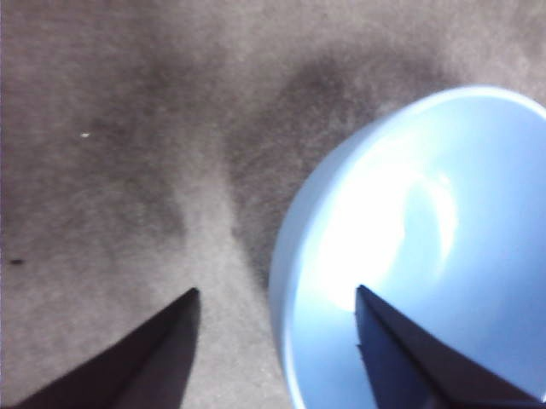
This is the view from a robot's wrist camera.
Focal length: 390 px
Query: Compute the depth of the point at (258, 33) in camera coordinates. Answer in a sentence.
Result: Seen from the camera, the point at (258, 33) lies at a depth of 149 mm.
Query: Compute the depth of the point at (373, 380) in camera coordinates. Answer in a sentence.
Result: Seen from the camera, the point at (373, 380) lies at a depth of 106 mm.
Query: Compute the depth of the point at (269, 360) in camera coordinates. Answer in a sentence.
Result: Seen from the camera, the point at (269, 360) lies at a depth of 168 mm.
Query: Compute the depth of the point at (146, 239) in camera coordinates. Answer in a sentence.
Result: Seen from the camera, the point at (146, 239) lies at a depth of 143 mm.
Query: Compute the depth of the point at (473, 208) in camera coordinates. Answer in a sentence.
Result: Seen from the camera, the point at (473, 208) lies at a depth of 175 mm.
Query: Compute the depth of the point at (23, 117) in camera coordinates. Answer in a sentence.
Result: Seen from the camera, the point at (23, 117) lies at a depth of 125 mm.
